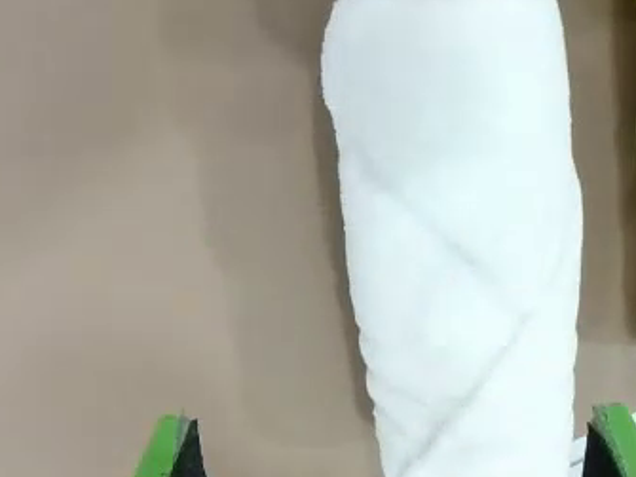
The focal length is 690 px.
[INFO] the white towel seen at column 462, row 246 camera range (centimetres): 21
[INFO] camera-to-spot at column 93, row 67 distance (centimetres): 23
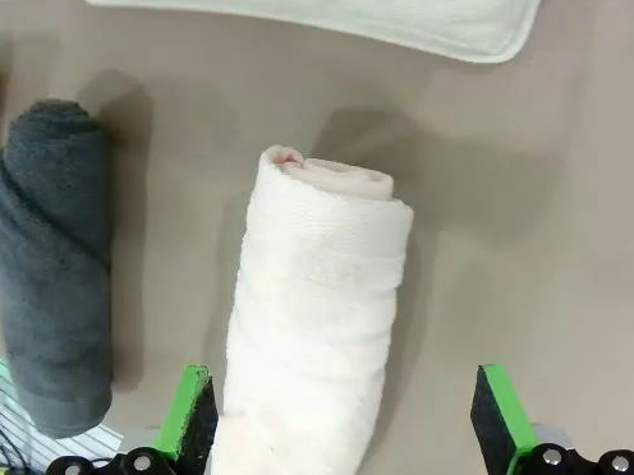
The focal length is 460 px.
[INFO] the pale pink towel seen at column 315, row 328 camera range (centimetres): 19
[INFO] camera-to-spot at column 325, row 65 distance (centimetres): 23
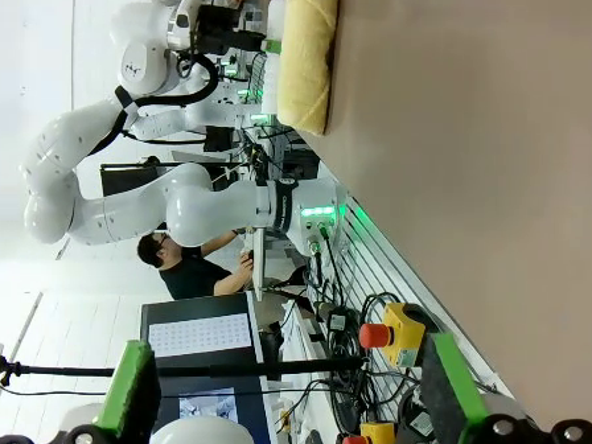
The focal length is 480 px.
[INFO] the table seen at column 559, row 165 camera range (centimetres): 26
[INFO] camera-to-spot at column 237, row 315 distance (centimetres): 145
